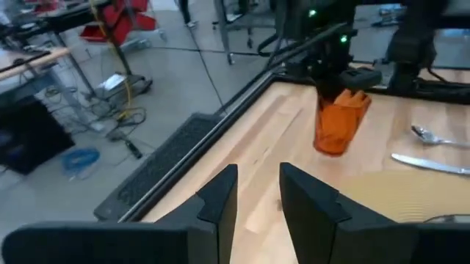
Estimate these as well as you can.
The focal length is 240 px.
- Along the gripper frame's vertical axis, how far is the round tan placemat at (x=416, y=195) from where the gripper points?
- 176 mm down.
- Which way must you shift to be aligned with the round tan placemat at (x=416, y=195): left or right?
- Right!
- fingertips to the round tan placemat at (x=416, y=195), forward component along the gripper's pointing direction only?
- 242 mm.
